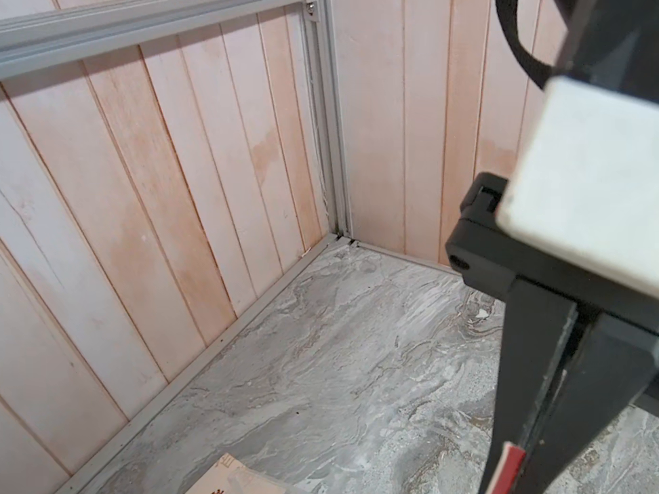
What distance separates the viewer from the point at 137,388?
62.4 centimetres

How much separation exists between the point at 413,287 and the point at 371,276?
0.246ft

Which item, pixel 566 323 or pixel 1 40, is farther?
pixel 1 40

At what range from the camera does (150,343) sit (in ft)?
2.073

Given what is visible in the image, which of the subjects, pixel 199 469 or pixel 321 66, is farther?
pixel 321 66

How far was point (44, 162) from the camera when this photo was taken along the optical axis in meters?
0.519

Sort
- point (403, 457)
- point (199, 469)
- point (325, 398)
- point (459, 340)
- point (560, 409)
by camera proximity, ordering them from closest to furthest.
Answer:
1. point (560, 409)
2. point (403, 457)
3. point (199, 469)
4. point (325, 398)
5. point (459, 340)

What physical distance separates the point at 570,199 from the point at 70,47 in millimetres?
499

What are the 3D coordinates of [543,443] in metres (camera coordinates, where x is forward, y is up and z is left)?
(0.102, -0.047, -0.054)

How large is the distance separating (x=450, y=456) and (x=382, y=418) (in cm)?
9.6

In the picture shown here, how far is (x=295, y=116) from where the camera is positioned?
2.557ft

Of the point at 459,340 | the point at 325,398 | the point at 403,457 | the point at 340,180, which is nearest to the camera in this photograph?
the point at 403,457

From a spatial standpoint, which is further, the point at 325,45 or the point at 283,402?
the point at 325,45

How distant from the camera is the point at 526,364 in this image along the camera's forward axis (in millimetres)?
109

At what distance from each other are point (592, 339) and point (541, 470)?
0.113 ft

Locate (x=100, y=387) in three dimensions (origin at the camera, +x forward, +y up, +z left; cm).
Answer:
(58.7, -15.6, 25.1)

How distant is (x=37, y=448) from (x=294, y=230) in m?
0.435

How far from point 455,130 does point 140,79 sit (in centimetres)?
40.9

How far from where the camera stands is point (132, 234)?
59.8cm

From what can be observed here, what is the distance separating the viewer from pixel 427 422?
0.528 m

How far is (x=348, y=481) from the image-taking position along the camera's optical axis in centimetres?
48.5

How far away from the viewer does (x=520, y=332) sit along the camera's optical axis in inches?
4.41

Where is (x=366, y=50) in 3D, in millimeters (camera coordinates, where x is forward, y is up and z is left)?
(736, 269, -64)
